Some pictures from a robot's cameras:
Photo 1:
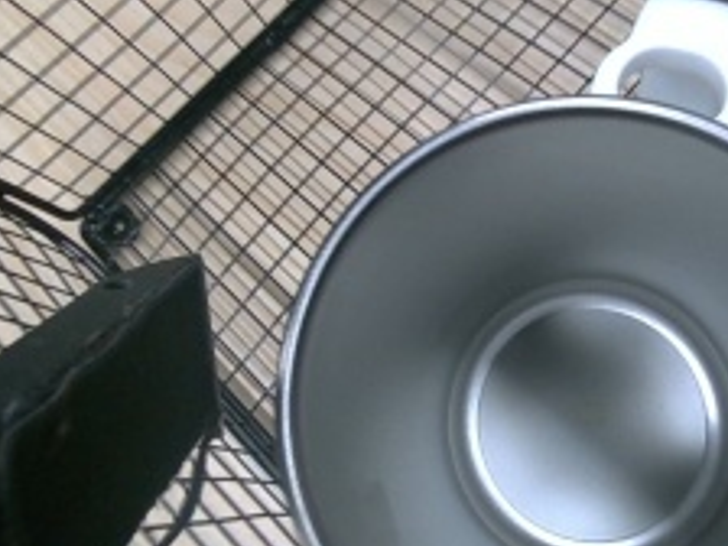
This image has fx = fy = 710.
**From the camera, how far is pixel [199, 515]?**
Its depth is about 22.8 centimeters.

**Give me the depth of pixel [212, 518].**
22.6 centimeters, roughly.

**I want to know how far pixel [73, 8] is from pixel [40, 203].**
It's about 9.9 centimeters.

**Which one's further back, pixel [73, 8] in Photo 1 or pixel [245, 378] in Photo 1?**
pixel [73, 8] in Photo 1

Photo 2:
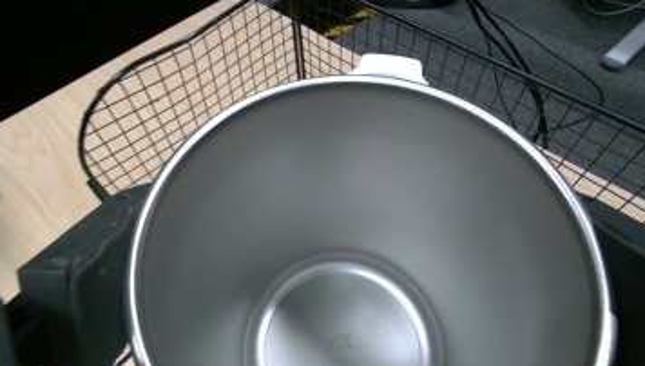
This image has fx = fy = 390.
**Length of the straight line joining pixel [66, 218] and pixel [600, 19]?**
Around 176.7 centimeters.

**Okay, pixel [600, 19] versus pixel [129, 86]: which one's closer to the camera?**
Pixel [129, 86] is closer to the camera.

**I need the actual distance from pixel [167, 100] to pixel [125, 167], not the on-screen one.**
It comes to 9.8 centimeters.

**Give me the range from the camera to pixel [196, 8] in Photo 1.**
I'd say 28.2 centimeters.

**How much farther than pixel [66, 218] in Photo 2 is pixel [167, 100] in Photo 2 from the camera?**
That's about 8.4 centimeters.

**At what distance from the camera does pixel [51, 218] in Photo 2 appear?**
The depth is 36.0 centimeters.

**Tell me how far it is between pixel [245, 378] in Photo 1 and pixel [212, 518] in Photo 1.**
About 4.2 centimeters apart.

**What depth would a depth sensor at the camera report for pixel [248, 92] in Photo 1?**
Approximately 26.5 centimeters.

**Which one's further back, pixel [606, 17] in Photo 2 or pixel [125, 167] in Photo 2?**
It's pixel [606, 17] in Photo 2.

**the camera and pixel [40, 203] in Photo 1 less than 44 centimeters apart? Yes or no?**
Yes.

